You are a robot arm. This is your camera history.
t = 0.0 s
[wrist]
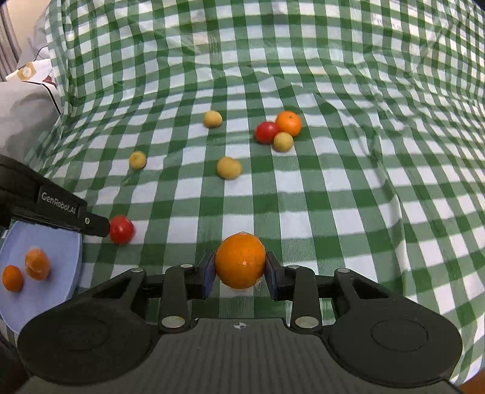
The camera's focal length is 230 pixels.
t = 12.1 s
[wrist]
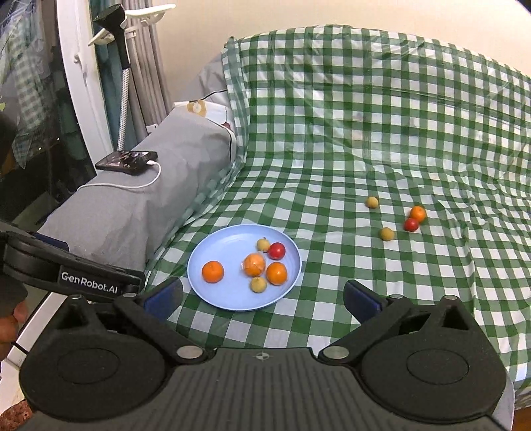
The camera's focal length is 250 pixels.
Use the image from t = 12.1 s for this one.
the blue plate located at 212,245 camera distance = 47 cm
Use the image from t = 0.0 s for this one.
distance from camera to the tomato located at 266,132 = 29 cm
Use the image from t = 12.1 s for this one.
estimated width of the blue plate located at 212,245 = 20 cm
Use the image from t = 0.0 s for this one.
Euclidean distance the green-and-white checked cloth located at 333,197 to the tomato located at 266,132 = 12 cm
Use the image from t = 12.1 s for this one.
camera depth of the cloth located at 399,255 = 43 cm
